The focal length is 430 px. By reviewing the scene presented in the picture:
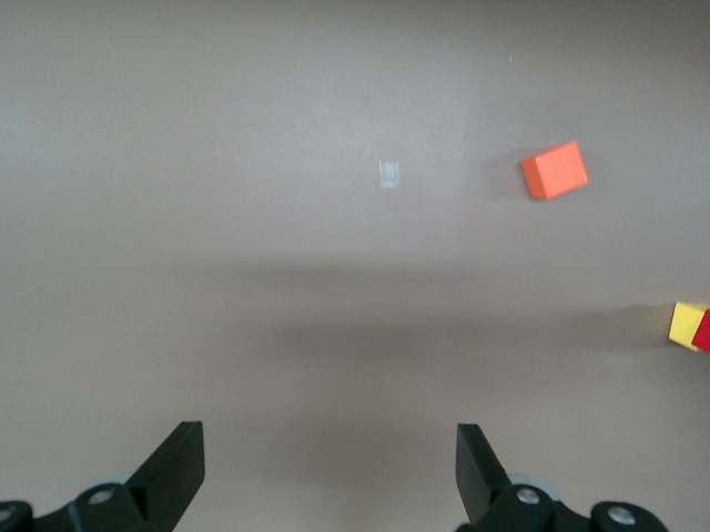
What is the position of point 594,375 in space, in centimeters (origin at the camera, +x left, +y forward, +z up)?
(-31.9, 57.9, -14.2)

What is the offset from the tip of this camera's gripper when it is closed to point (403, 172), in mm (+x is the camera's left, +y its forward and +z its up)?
(-66, 367, 184)

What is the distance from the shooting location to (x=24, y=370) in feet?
1.919

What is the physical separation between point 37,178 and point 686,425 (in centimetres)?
92.2

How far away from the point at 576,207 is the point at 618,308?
0.485 ft

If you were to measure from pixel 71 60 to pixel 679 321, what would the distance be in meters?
0.822

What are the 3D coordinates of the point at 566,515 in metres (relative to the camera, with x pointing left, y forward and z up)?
(-0.050, 0.103, -0.059)

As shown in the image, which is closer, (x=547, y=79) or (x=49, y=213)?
(x=547, y=79)

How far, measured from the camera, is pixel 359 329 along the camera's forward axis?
22.42 inches

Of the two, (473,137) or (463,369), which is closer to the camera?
(473,137)

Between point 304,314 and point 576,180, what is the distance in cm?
36.6

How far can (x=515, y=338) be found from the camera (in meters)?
0.570

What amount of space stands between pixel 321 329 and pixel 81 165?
36.5 centimetres

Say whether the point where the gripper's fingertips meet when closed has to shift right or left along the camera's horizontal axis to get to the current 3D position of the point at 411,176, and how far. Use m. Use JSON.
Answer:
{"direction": "right", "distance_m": 0.075}

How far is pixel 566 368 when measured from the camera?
1.894ft

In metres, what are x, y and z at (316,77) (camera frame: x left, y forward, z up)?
(0.050, 0.511, 0.231)

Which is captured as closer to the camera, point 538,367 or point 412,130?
point 412,130

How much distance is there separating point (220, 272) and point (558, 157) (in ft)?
1.416

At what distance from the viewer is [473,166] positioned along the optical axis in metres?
0.529

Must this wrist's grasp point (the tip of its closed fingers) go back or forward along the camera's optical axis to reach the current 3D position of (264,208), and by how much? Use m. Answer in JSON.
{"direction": "forward", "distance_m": 0.377}

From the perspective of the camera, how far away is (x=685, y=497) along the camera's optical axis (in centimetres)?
61.2

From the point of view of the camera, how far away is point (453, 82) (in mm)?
512

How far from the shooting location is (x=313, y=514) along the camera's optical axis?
0.624 meters

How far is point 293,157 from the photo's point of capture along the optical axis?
529mm

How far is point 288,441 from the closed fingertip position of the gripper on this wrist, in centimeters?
48.0
